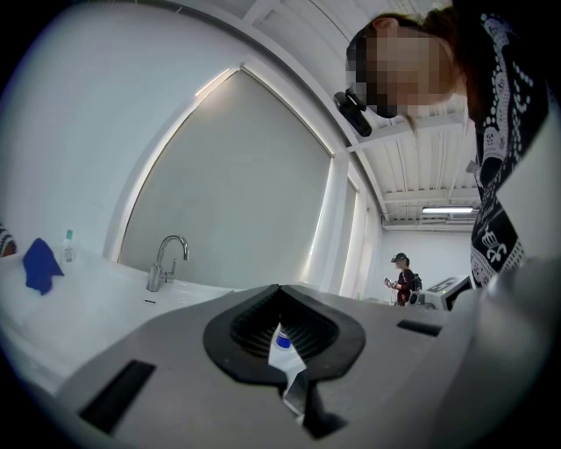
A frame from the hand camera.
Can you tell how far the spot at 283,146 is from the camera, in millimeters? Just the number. 1158
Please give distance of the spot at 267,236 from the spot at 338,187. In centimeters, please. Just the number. 115
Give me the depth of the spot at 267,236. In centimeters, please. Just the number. 106
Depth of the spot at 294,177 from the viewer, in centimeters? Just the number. 125
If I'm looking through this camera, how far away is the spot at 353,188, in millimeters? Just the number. 2321
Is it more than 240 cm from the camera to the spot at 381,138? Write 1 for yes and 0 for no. 0
